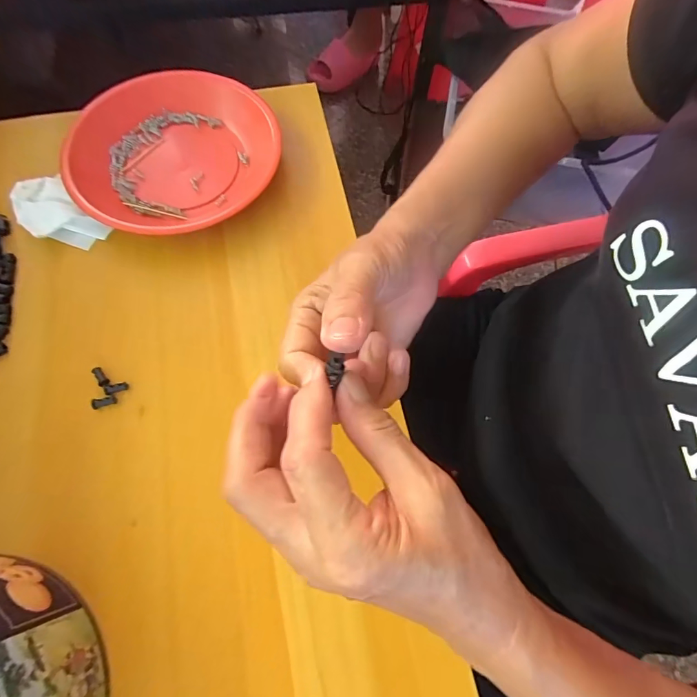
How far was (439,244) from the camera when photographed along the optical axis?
272 millimetres

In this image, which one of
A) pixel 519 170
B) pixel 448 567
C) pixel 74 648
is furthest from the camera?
pixel 519 170

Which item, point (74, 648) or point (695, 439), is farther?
point (74, 648)

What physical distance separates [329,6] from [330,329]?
0.68 m

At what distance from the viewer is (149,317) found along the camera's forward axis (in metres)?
0.34

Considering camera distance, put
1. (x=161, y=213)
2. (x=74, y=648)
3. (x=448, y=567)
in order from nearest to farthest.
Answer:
(x=448, y=567) < (x=74, y=648) < (x=161, y=213)

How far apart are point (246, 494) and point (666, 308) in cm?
19.8

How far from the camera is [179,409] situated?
31.3 cm

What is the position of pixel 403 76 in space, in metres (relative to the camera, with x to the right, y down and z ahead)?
(0.149, -0.732, 1.104)

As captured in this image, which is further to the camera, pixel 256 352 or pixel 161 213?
pixel 161 213

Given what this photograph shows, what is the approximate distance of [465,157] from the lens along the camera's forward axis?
0.29 meters

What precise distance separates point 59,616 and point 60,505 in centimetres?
7.2

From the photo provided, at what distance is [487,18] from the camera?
58.9 centimetres

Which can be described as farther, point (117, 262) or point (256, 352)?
point (117, 262)

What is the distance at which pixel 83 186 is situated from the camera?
0.36 meters

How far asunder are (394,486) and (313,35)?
1.54m

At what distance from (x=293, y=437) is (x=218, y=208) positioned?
0.29 m

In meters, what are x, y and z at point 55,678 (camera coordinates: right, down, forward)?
(-0.156, 0.176, 0.219)

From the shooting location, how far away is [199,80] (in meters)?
0.42

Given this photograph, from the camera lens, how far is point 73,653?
0.23m

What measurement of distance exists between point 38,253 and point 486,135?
38.5 cm

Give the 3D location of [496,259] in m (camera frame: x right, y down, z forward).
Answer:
(0.156, -0.094, 0.434)

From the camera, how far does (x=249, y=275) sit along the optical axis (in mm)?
357
